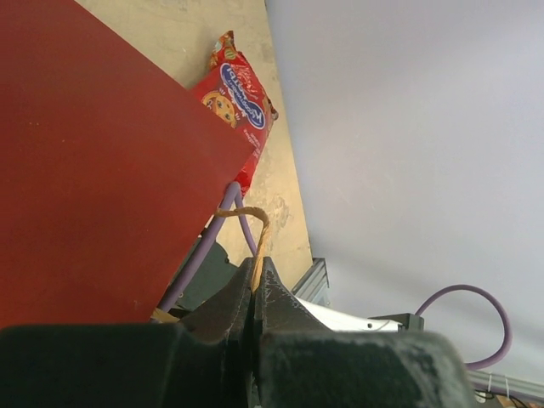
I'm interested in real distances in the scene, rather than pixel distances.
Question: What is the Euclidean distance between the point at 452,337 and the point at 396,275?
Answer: 211mm

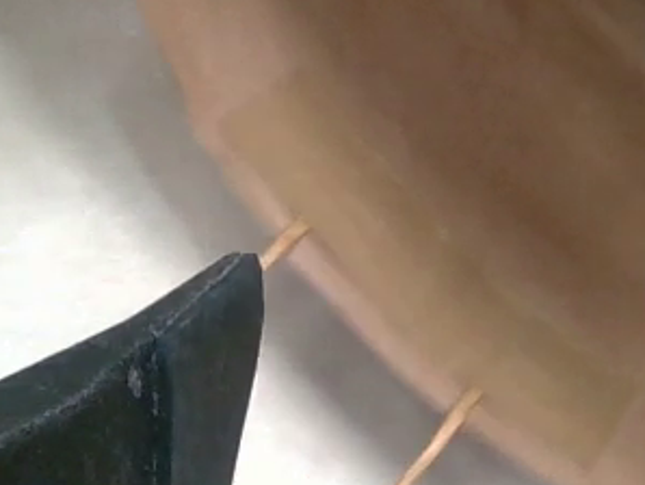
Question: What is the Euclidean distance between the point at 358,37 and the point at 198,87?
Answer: 74mm

